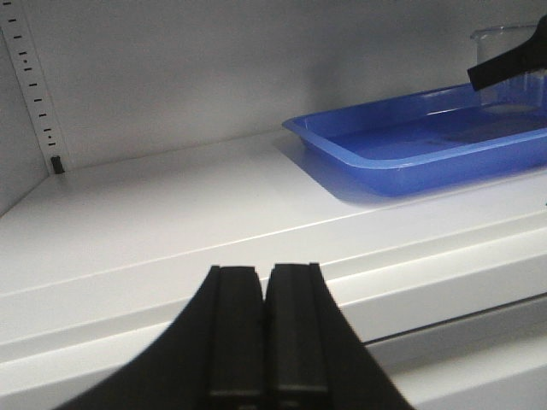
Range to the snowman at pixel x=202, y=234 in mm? no snowman visible
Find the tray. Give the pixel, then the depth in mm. x=402, y=166, 282mm
